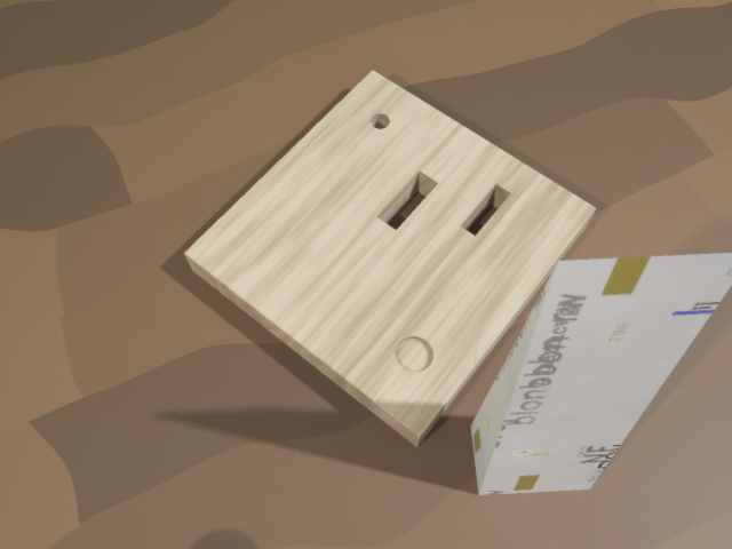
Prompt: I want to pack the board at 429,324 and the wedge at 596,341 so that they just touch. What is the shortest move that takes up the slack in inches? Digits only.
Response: 0.5

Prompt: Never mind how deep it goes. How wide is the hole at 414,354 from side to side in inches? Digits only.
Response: 0.7

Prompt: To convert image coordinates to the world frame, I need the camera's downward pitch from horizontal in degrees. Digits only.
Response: 64

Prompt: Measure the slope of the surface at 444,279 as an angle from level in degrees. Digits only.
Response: 0

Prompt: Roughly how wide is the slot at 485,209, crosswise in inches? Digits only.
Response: 0.4

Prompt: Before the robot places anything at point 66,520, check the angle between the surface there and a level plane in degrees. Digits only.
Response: 0

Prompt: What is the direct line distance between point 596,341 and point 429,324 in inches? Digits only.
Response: 4.9

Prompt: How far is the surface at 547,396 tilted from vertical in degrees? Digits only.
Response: 10

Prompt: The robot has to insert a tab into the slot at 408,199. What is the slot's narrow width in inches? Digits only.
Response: 0.5

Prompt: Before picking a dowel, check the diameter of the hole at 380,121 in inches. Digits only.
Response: 0.4

